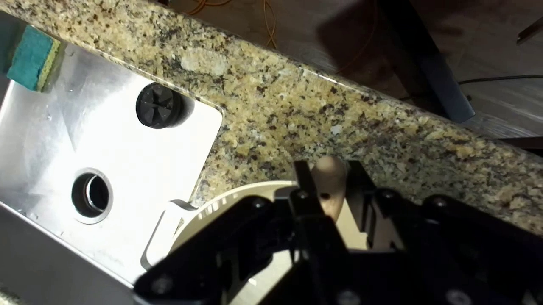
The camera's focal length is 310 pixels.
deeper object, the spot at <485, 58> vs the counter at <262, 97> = The spot at <485, 58>
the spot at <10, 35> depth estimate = 61 cm
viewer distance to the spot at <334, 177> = 16 cm
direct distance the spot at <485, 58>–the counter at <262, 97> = 107 cm
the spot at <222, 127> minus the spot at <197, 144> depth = -18 cm
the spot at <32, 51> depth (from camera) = 61 cm
